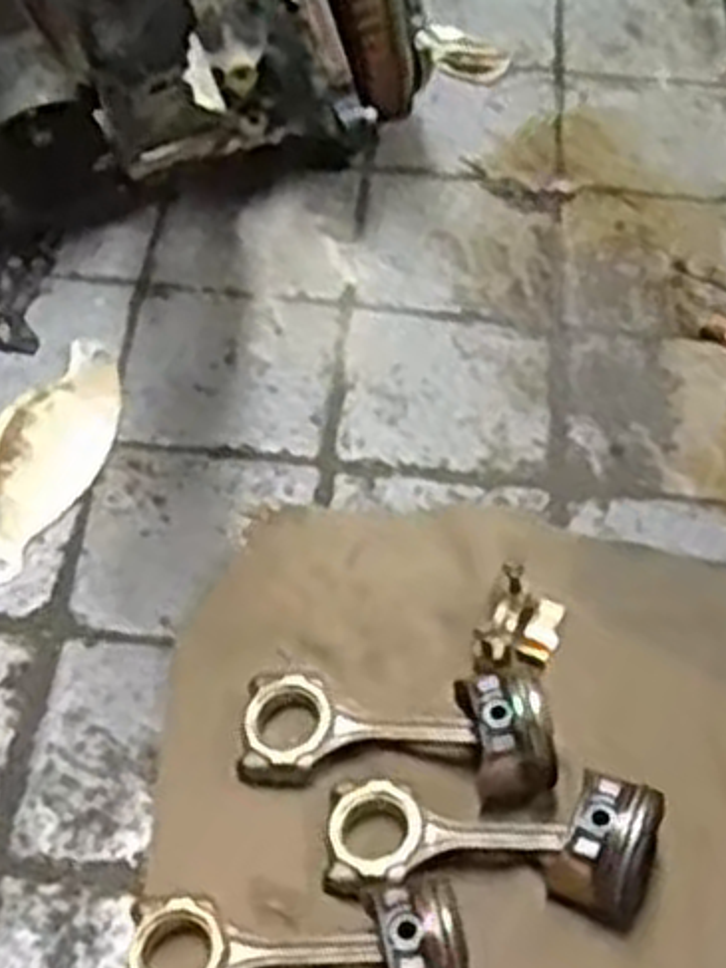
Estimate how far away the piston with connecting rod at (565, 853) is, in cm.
79.7
